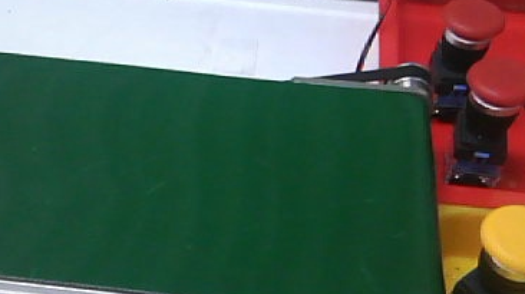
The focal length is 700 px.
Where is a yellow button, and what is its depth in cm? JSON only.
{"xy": [521, 238], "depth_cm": 31.5}
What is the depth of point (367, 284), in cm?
30.6
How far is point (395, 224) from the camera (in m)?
0.328
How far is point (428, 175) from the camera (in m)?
0.351
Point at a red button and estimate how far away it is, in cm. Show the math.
Position in the image: (472, 17)
Opposite edges: (445, 19), (504, 19)
Size in the image = 504 - 445 = 59 px
Actual size ≈ 3.5 cm
Distance from the camera = focal length · actual size / size in the image = 700 · 3.5 / 59 = 41.5 cm
